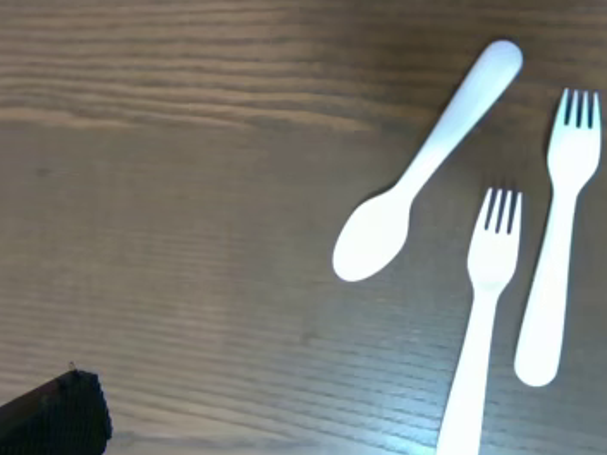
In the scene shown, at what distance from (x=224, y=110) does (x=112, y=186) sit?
0.286 ft

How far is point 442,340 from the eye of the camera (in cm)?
30.4

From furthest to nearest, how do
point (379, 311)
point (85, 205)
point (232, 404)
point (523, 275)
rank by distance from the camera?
point (85, 205)
point (232, 404)
point (379, 311)
point (523, 275)

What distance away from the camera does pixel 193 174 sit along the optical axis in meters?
0.351

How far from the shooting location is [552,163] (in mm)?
287

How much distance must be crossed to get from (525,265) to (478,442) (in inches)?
3.87

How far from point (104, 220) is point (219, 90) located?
11.0 centimetres

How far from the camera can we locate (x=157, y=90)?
361mm

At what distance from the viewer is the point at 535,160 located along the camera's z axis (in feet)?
0.965

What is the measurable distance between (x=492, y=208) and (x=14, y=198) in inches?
12.04

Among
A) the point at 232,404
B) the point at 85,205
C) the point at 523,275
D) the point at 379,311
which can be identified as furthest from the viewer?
the point at 85,205

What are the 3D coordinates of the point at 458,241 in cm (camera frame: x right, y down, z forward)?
(8.6, 0.8, 30.4)

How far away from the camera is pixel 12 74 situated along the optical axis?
39.2 centimetres

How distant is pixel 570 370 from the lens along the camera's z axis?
284 mm

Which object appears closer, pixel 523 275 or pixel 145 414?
pixel 523 275

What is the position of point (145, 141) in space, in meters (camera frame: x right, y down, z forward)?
(-0.098, -0.054, 0.361)

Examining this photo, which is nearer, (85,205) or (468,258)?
(468,258)

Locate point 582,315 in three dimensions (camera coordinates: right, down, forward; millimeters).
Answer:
(148, 47, 284)

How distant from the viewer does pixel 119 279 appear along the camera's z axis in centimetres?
36.1

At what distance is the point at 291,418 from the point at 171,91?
0.212 m

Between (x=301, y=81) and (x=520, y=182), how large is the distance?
0.141 meters

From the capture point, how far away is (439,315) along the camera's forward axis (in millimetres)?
305

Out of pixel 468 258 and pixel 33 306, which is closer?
pixel 468 258
